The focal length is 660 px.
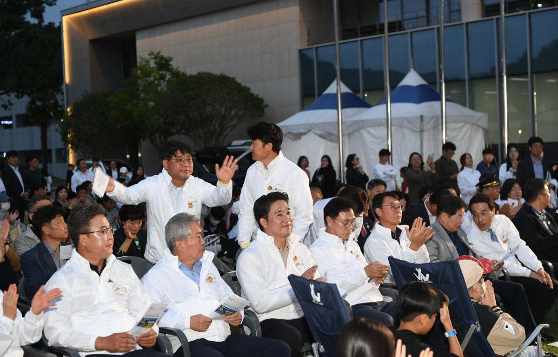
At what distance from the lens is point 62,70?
1877 inches

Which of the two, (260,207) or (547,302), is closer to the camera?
(260,207)

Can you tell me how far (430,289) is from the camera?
376cm

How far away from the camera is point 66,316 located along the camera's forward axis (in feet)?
13.5

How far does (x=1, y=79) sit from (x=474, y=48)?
2181 centimetres

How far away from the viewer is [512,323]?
16.0 feet

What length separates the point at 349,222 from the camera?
5461mm

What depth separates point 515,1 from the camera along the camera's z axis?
25.8m

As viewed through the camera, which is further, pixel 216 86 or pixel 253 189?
pixel 216 86

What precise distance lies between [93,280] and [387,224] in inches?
111

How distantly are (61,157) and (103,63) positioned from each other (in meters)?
10.9

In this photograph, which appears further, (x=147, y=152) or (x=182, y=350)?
(x=147, y=152)

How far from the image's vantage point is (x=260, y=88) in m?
34.2

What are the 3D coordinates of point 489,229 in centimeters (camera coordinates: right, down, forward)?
(225, 54, 703)

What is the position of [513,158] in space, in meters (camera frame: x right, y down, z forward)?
(4.26, -0.37, 11.98)

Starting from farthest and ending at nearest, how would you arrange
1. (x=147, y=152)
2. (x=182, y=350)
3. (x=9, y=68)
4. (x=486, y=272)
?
(x=147, y=152)
(x=9, y=68)
(x=486, y=272)
(x=182, y=350)

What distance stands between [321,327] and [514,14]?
21845mm

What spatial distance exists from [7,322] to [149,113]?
32.1 metres

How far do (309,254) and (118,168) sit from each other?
21715mm

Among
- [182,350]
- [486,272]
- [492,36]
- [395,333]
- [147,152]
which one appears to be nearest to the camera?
[395,333]

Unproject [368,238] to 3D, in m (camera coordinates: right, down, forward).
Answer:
(0.82, 0.55, 6.03)

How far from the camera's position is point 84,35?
46.5m

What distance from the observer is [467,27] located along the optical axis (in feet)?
81.1
